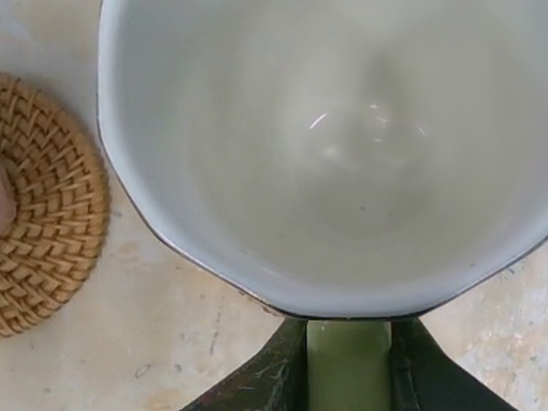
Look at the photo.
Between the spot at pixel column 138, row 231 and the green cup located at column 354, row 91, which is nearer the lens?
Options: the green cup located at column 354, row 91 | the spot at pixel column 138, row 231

the green cup located at column 354, row 91

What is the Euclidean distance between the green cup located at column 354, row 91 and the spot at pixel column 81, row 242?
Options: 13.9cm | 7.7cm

13.9cm

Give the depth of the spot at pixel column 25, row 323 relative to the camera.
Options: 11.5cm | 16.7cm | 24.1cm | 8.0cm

24.1cm

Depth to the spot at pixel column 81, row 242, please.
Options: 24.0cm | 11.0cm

24.0cm

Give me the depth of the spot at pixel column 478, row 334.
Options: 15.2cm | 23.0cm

23.0cm

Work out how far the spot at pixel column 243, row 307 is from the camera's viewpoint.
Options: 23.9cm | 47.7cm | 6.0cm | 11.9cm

23.9cm

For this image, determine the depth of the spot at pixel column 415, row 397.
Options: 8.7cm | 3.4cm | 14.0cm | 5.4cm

8.7cm

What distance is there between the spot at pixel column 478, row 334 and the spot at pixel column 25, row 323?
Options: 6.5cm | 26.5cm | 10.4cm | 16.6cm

16.6cm

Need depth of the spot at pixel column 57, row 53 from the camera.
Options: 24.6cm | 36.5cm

24.6cm

